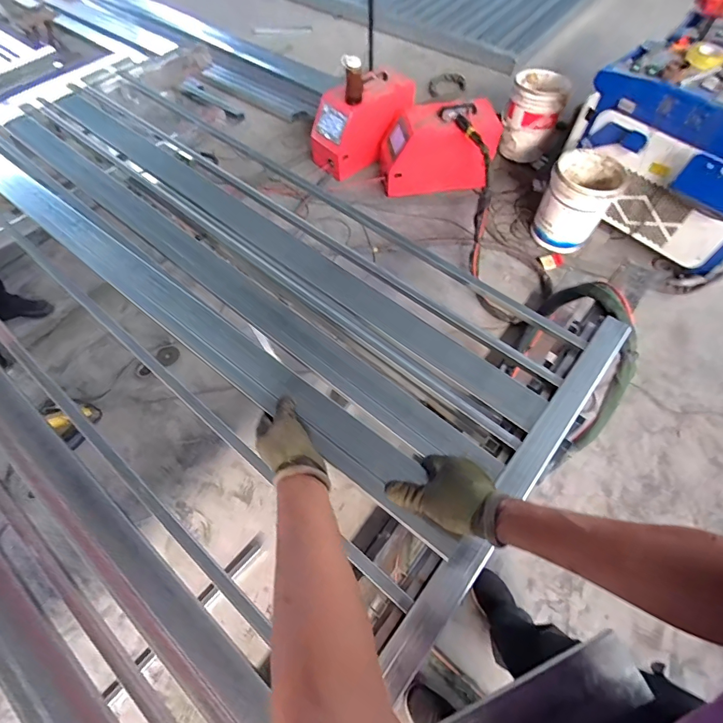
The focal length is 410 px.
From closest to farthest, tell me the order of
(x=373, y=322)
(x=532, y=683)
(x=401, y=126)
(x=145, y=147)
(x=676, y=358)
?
(x=532, y=683) < (x=373, y=322) < (x=145, y=147) < (x=676, y=358) < (x=401, y=126)

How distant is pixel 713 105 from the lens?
59.05 inches

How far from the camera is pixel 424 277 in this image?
184.6 centimetres

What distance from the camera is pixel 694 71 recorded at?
1.618m

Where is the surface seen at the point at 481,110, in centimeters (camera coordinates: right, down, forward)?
(59.1, -123.9, 203.3)

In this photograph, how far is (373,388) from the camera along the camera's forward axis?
1.012m

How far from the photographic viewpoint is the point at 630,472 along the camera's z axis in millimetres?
1514

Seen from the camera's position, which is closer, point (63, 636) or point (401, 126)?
point (63, 636)

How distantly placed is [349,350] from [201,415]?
38.9 cm

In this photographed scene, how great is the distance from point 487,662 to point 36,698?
1.187 m

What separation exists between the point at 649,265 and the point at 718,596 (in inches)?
83.08

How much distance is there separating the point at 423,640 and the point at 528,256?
178.9 centimetres

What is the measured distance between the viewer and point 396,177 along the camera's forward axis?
2.154 metres

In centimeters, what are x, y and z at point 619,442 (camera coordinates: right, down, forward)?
(98.3, 30.7, 157.0)

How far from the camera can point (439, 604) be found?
786 mm

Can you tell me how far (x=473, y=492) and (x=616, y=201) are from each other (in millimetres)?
1945

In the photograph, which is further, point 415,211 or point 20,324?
point 415,211

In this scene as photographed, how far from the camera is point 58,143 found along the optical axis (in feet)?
3.874

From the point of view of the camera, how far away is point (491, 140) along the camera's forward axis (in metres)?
2.391

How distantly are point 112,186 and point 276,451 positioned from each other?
97.4 cm

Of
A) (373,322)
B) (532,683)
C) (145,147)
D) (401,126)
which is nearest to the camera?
(532,683)

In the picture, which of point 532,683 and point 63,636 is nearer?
point 532,683

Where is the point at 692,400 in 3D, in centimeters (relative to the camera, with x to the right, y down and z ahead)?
(133.4, 15.7, 166.1)
